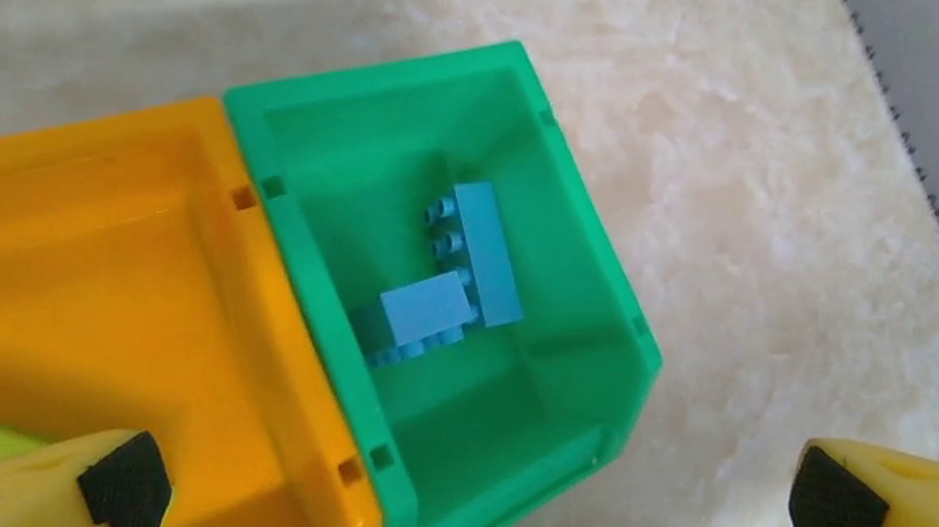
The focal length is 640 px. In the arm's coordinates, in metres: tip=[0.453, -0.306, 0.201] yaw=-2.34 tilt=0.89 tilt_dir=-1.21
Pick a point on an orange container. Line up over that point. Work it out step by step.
Orange container: at (109, 278)
Spot straight below the gripper: (259, 454)
Offset right in the image ≈ -0.061 m
Offset up in the image ≈ 0.063 m
Image right, in the arm's axes = (cos(yaw), sin(yaw)) = (cos(-2.34), sin(-2.34)) = (-0.696, -0.718)
Image up, in the arm's axes = (-sin(yaw), cos(yaw)) = (0.718, -0.696)
Move = offset right × image right + offset up × image up = -0.061 × (-0.696, -0.718) + 0.063 × (0.718, -0.696) = (0.088, 0.000) m
Target = tip + move = (0.453, -0.306) + (0.088, 0.000) = (0.541, -0.306) m
Distance to move = √(0.088² + 0.000²) = 0.088 m
Lined up before the move (within 0.02 m)? 0.088 ≥ 0.02, so no
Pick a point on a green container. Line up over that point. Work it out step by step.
Green container: at (588, 230)
Spot straight below the gripper: (259, 454)
Offset right in the image ≈ 0.103 m
Offset up in the image ≈ 0.085 m
Image right, in the arm's axes = (cos(yaw), sin(yaw)) = (cos(-2.34), sin(-2.34)) = (-0.696, -0.718)
Image up, in the arm's axes = (-sin(yaw), cos(yaw)) = (0.718, -0.696)
Move = offset right × image right + offset up × image up = 0.103 × (-0.696, -0.718) + 0.085 × (0.718, -0.696) = (-0.011, -0.133) m
Target = tip + move = (0.453, -0.306) + (-0.011, -0.133) = (0.442, -0.439) m
Distance to move = √((-0.011)² + (-0.133)²) = 0.133 m
Lined up before the move (within 0.02 m)? 0.133 ≥ 0.02, so no
